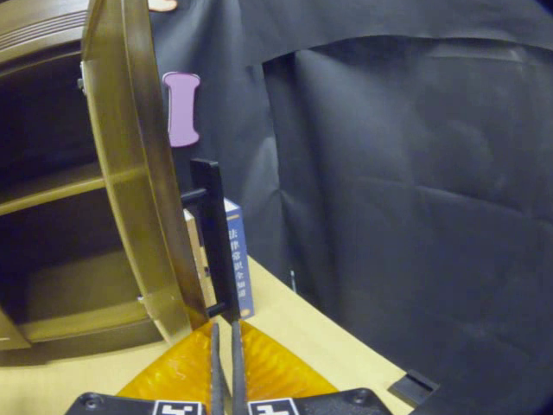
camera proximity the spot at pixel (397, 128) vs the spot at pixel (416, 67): the spot at pixel (416, 67)
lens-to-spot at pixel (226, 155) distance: 100.4cm
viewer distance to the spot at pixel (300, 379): 7.9cm
